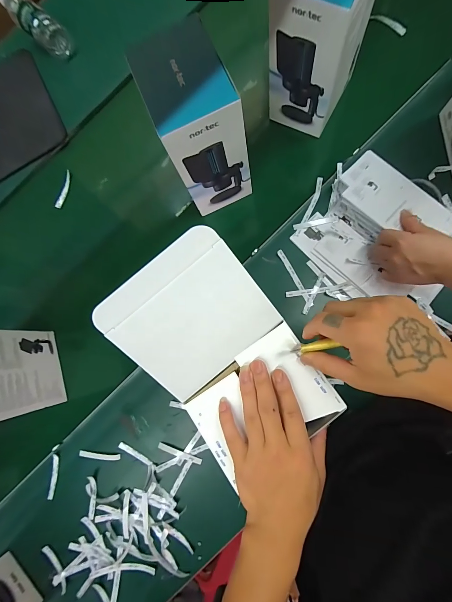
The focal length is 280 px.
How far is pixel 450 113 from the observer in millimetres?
501

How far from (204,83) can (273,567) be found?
539 mm

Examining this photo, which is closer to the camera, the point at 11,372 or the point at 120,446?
the point at 11,372

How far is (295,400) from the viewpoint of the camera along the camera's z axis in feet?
0.947

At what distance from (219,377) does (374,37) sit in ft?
2.463

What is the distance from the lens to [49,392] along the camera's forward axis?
55.5 centimetres

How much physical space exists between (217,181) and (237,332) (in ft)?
1.018

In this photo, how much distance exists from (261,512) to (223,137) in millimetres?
459

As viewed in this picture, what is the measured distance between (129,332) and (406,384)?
0.823ft

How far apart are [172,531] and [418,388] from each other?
519mm

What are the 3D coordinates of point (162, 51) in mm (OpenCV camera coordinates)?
(-82, -330, 385)

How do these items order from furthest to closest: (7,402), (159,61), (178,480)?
(178,480)
(7,402)
(159,61)

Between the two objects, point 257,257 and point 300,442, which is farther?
point 257,257

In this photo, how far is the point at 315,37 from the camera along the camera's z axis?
0.401 m

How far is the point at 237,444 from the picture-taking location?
0.931 feet

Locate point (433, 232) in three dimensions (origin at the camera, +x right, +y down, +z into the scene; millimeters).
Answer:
(317, -105, 420)

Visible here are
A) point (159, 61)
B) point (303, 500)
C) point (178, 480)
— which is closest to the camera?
point (303, 500)

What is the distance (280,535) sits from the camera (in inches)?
10.14

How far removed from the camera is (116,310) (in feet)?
0.887

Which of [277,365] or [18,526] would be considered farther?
[18,526]

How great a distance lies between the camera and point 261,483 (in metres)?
0.268

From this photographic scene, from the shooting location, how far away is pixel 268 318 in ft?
0.999

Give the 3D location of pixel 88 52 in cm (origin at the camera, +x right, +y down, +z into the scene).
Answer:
(-38.0, -69.3, 82.0)
